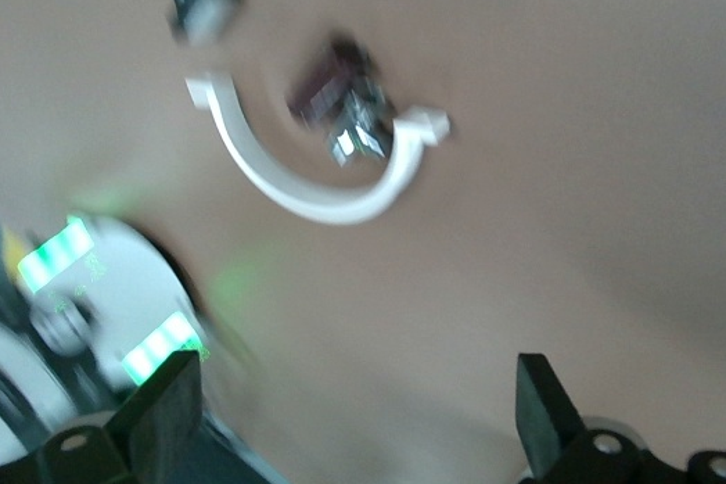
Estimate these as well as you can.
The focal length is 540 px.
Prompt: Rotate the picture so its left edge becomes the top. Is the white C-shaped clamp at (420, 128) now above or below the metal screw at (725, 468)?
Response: Above.

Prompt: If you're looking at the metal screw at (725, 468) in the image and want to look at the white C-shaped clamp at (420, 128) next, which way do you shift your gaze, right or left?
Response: Left.

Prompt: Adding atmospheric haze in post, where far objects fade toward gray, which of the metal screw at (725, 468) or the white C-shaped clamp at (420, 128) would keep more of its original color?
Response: The metal screw.

